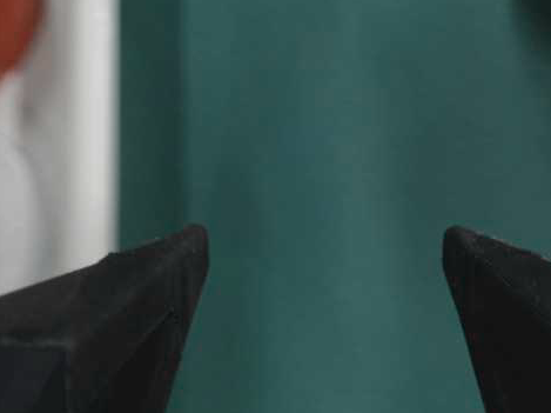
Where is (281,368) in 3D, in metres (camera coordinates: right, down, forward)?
(0.002, 0.050, 0.228)

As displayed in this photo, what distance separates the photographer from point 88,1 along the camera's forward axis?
0.195m

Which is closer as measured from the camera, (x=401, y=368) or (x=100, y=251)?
(x=100, y=251)

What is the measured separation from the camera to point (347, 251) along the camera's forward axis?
229 mm

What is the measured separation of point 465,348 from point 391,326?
23 millimetres

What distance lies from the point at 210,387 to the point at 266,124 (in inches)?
3.26

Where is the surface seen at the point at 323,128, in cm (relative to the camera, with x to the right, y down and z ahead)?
(1.5, -2.4, 23.2)

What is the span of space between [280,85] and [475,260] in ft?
0.378

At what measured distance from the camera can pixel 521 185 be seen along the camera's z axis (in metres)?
0.227

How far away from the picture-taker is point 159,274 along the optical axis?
13.4 cm

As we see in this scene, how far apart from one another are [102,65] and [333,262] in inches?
3.51

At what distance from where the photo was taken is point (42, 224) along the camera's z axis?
0.771 feet

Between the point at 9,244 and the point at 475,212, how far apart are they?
14.3 cm

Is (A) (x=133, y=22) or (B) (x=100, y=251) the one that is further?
(A) (x=133, y=22)

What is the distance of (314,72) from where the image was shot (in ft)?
0.766

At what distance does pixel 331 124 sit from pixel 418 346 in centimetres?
7.3

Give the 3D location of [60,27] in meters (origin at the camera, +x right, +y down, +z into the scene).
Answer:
(-0.067, -0.056, 0.237)

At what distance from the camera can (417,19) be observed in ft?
0.762

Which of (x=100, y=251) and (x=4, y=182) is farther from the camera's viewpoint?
(x=4, y=182)

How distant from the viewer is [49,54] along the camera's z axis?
0.238 metres

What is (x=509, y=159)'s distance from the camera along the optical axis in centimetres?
22.8
